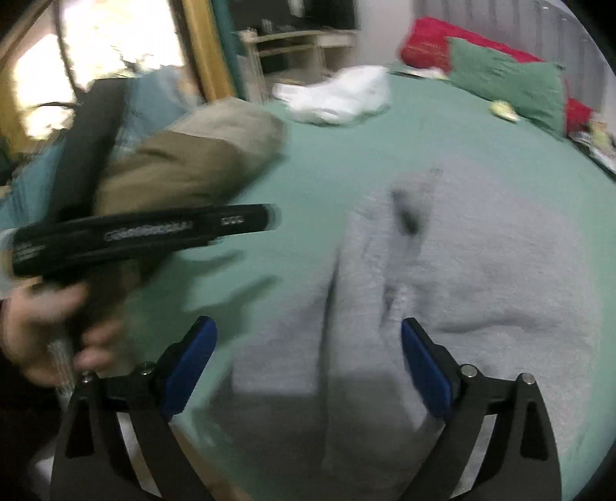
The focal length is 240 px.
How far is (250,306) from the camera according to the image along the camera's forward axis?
0.695 feet

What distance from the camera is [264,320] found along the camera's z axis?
0.202m

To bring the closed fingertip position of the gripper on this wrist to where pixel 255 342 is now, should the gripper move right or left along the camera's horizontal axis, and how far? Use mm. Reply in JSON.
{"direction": "left", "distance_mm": 45}

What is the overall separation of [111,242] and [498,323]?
28.7 cm

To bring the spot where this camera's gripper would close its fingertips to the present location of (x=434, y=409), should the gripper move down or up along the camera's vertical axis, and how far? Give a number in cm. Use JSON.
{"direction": "down", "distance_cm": 2.1}

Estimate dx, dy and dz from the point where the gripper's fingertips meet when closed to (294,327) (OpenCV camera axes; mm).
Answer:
(-11, 24, 66)

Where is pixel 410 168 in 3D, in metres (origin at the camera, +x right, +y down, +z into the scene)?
(0.154, -0.129, 0.313)

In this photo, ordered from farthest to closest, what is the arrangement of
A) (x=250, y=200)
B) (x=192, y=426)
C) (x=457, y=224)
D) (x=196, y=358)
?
(x=250, y=200) → (x=457, y=224) → (x=192, y=426) → (x=196, y=358)

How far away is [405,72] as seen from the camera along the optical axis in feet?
2.817

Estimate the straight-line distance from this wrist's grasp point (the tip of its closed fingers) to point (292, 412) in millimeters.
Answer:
84

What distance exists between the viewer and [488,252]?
21.0cm

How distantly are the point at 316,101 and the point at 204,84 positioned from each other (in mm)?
1255

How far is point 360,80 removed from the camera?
0.407 meters

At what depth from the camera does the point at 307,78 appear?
1463 millimetres

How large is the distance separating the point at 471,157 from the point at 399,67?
106.3cm

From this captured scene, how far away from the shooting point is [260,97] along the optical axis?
128.5 centimetres

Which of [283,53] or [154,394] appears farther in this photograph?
[283,53]

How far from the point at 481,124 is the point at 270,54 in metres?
1.508

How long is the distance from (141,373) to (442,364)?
110mm

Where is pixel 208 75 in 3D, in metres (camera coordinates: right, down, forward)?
(-0.610, -1.122, 1.065)

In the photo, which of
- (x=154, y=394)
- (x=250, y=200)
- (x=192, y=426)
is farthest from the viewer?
(x=250, y=200)

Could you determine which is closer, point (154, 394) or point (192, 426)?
point (154, 394)

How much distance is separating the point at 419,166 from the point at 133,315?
1.434ft

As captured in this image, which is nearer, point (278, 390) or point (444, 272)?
point (278, 390)

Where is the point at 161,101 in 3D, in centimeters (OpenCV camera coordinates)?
(-58.9, -62.3, 67.5)

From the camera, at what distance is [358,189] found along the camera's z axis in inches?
11.61

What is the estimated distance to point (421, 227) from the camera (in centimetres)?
24.0
